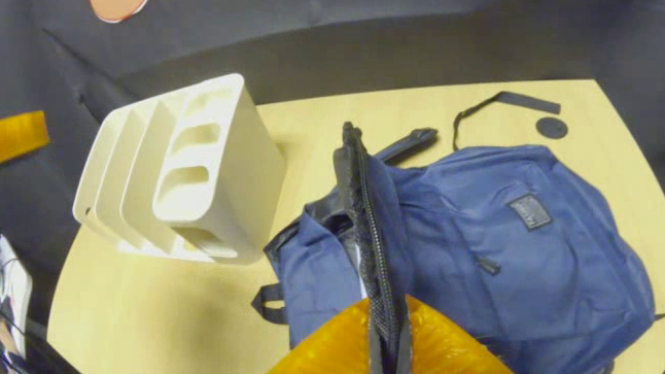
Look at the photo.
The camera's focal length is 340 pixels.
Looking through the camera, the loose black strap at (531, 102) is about 519 mm away.
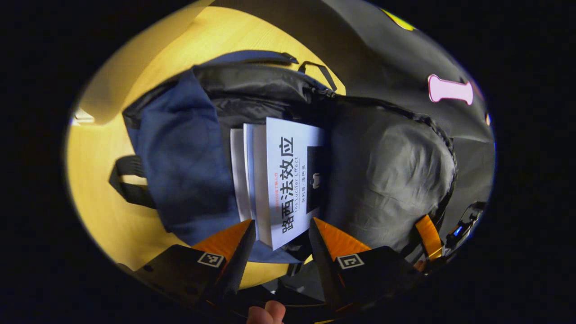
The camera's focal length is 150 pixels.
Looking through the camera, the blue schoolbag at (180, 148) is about 117 mm away.
